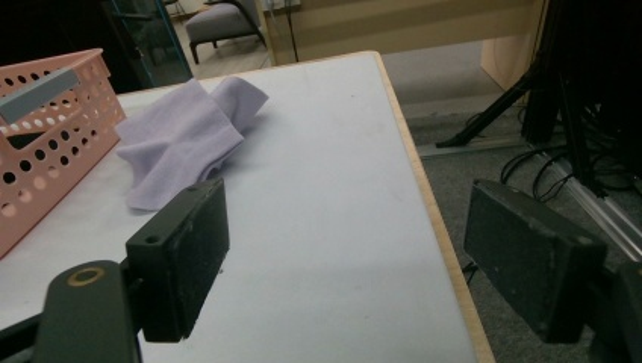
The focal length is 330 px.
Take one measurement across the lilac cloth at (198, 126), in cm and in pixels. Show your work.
Actual span ≈ 11.9 cm
Opposite edges: (133, 170), (255, 88)
Span in the image = √((255 − 133)² + (170 − 88)²) = 147 px
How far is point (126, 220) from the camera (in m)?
0.23
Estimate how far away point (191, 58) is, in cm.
345.1
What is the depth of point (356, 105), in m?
0.31
